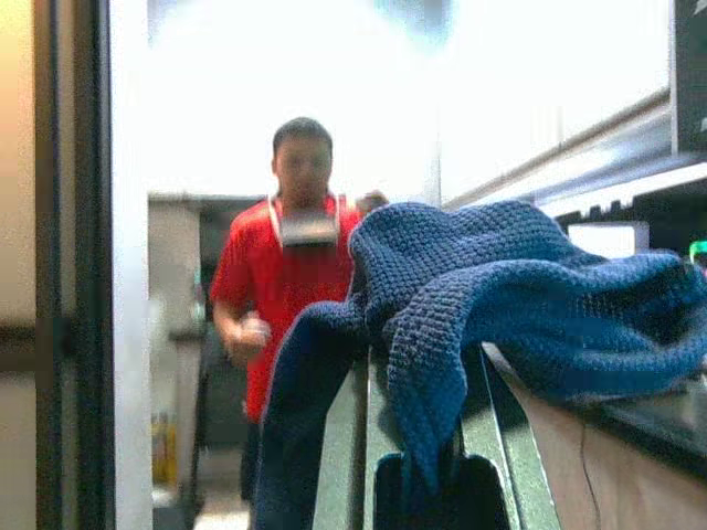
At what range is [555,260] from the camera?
0.091 m

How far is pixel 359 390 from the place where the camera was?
3.01 inches

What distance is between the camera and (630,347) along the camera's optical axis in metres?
0.080

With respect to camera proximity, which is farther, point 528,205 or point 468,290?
point 528,205

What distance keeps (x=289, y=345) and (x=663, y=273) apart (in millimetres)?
79

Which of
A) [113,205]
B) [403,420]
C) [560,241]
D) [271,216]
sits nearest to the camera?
[403,420]

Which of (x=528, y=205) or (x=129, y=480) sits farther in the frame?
(x=129, y=480)

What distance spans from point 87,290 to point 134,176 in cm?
28.3

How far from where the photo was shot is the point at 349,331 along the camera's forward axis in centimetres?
9.5

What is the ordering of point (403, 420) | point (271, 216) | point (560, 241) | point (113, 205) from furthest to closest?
point (271, 216) → point (113, 205) → point (560, 241) → point (403, 420)

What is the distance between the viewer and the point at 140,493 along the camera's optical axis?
1.004 metres

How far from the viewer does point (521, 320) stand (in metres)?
0.078

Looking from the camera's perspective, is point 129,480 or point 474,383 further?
point 129,480

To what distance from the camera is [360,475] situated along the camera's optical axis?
65 millimetres

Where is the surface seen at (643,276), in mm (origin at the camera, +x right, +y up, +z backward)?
(53, -2, -84)

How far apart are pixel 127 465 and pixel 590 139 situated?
1.303m

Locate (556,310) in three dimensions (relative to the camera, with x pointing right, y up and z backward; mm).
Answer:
(35, -8, -79)

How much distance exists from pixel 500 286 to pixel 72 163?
2.921 feet

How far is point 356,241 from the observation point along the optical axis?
100mm

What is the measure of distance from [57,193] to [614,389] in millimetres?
869

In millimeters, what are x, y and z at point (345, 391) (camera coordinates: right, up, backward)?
(-2, -22, -77)

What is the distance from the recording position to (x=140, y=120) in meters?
0.998
